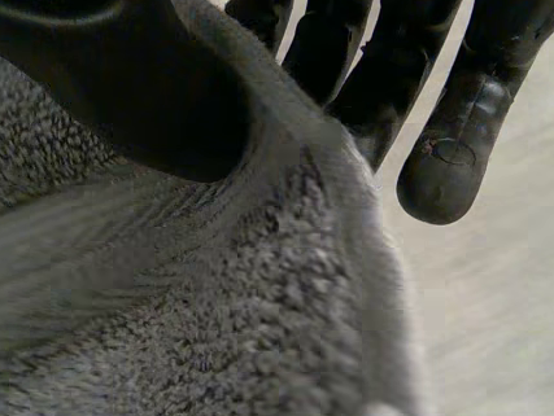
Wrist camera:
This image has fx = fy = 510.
<question>Say how far the point at (513,214) is from the point at (491,249). Give it in m.</question>
<answer>0.043 m.</answer>
<question>Checking: how far is the point at (445,290) from my camera right now? Give it in m.</question>
<answer>0.550 m.</answer>
<question>At what distance from the camera does the point at (491,249) appear? Give it in m.</question>
<answer>0.538 m.</answer>
<question>what depth is the point at (513,214) at
Give it in m.</question>
<answer>0.533 m.</answer>
<question>If you stretched a string from the point at (459,384) straight to the point at (445,290), how long would it be? Give it in m.</question>
<answer>0.101 m.</answer>
<question>Checking: how far is the point at (510,233) from the point at (539,117)? Give it in m.</question>
<answer>0.124 m.</answer>
<question>Depth of the point at (510,233) from the viewer? Give it in m.</question>
<answer>0.533 m.</answer>
